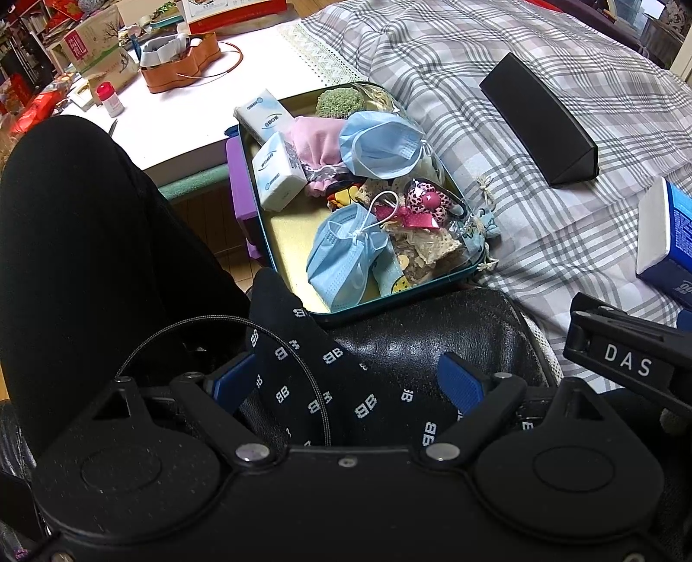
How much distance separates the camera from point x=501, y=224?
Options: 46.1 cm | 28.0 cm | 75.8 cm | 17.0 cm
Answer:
28.0 cm
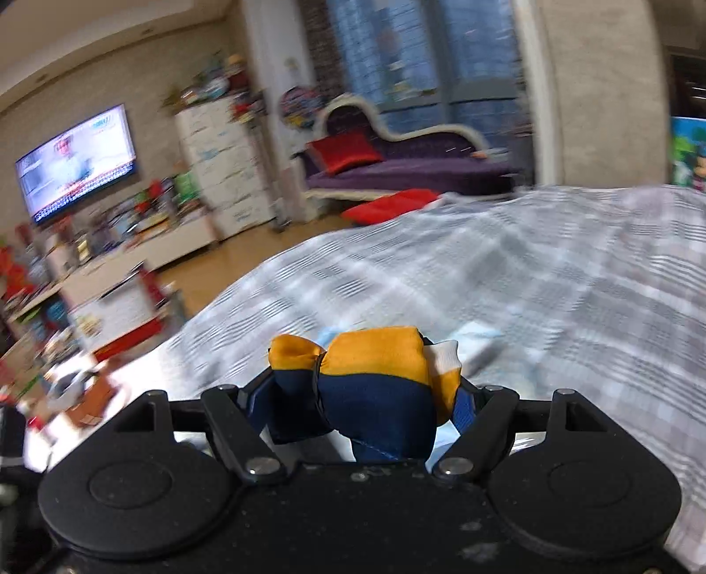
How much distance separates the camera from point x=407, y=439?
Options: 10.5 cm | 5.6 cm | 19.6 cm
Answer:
10.5 cm
